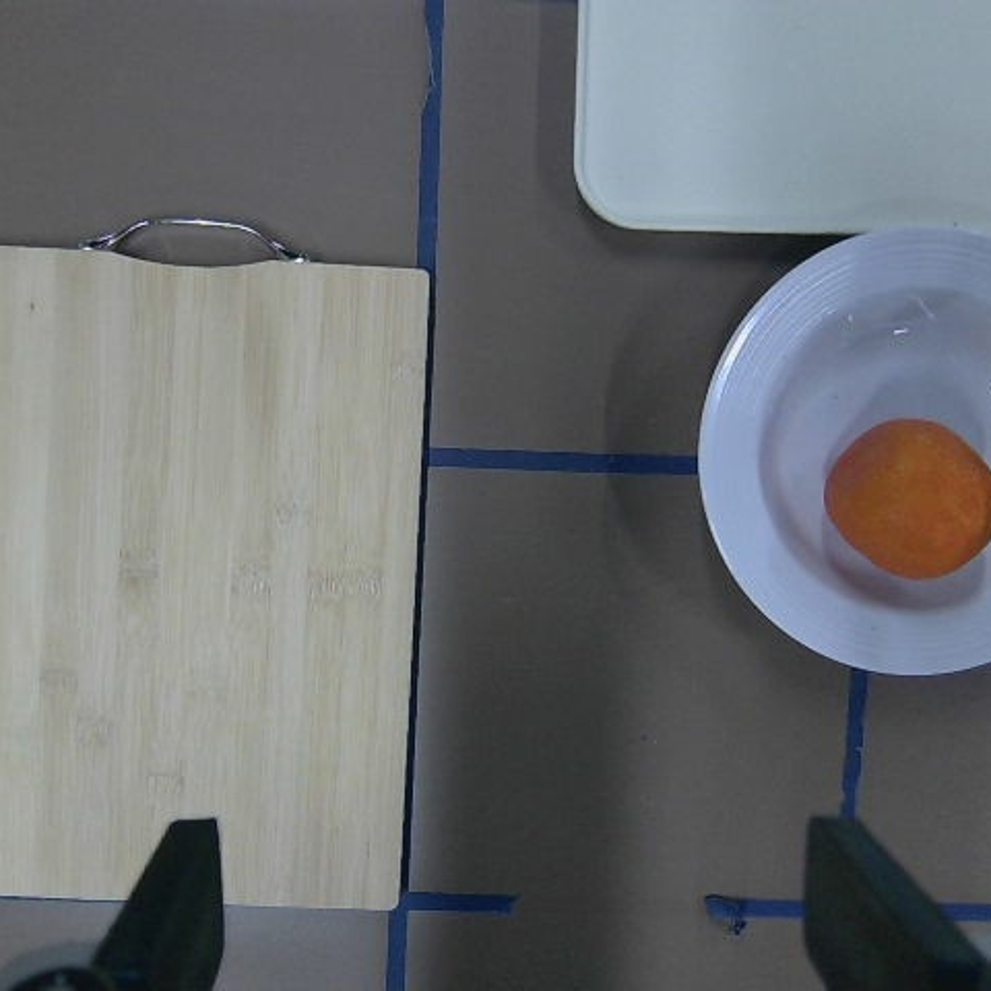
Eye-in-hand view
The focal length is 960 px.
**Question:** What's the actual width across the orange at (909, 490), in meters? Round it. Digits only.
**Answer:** 0.08

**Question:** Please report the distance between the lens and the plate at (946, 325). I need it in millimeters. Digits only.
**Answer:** 487

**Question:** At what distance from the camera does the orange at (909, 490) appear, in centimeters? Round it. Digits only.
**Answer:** 45

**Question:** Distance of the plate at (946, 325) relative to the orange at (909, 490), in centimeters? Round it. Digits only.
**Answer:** 10

